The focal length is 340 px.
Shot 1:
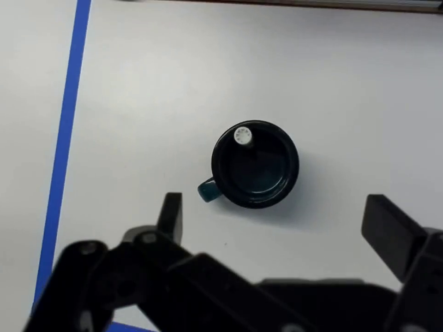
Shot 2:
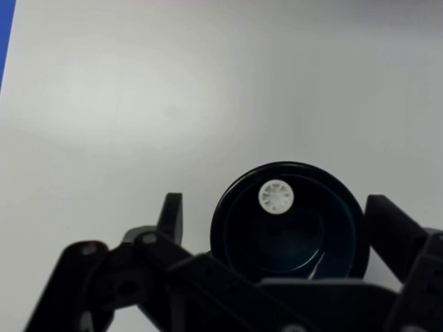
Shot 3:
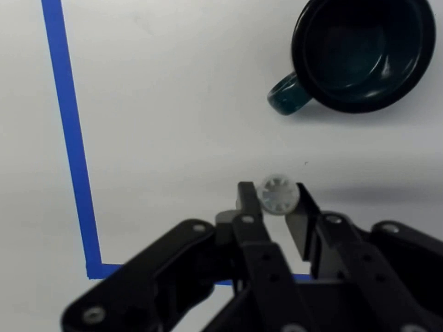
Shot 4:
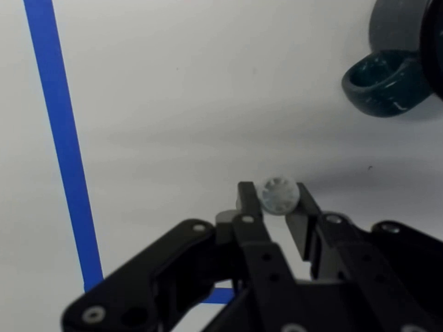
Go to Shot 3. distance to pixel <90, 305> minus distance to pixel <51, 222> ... -36 cm.
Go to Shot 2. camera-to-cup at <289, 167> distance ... 22 cm.
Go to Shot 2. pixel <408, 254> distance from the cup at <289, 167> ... 10 cm.
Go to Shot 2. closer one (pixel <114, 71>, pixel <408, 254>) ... Pixel <408, 254>.
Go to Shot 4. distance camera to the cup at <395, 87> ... 21 cm.
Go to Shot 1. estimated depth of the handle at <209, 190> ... 42 cm.
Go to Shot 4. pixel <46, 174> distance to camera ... 32 cm.
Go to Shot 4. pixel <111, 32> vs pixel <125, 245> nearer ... Pixel <111, 32>.
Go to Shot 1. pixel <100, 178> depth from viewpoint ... 52 cm.
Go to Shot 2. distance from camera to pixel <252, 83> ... 32 cm.
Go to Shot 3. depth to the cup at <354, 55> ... 33 cm.
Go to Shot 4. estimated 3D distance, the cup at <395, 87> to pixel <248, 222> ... 14 cm.
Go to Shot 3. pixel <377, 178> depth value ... 38 cm.
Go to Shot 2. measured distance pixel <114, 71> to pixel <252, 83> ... 14 cm.
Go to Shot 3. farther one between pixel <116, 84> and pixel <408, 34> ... Pixel <116, 84>.
